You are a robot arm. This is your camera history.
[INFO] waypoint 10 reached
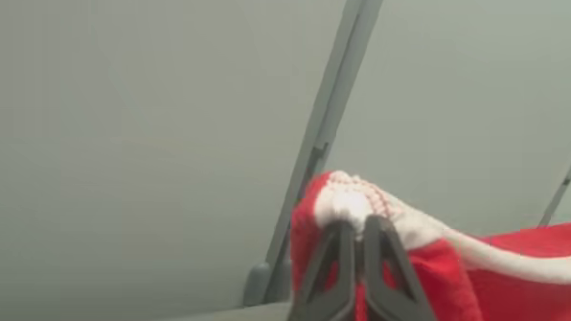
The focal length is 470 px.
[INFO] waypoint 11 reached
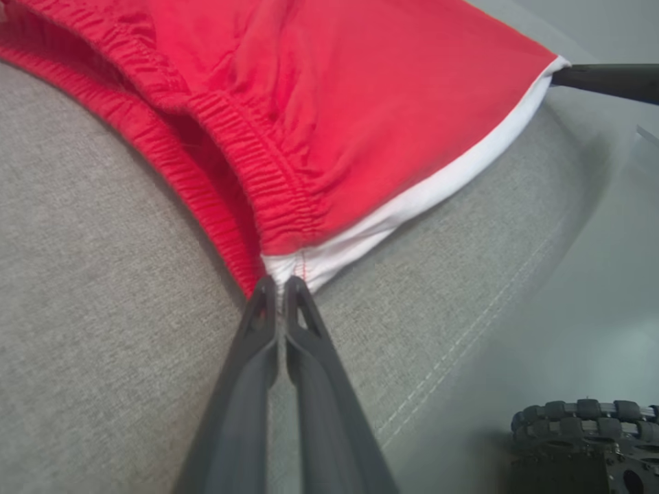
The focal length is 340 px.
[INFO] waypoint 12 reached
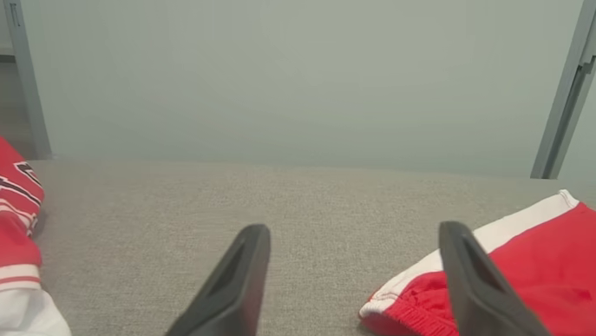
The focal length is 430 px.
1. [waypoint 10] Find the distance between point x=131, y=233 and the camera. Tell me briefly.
Somewhere near 70.6 cm.
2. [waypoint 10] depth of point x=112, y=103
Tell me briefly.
About 62.9 cm from the camera.
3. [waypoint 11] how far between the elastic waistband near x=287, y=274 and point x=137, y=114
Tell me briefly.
About 9.1 cm apart.
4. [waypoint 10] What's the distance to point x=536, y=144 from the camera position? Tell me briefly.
Around 118.7 cm.
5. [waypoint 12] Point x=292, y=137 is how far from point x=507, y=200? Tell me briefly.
My estimate is 43.6 cm.
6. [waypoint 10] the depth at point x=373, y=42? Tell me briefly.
Depth: 79.4 cm.
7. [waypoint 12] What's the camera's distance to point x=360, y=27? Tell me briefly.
About 72.1 cm.
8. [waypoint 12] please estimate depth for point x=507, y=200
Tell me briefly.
Its depth is about 43.9 cm.
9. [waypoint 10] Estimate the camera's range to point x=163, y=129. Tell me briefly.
That's 67.4 cm.
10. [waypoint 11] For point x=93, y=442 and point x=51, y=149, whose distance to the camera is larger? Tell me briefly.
Looks like point x=51, y=149.
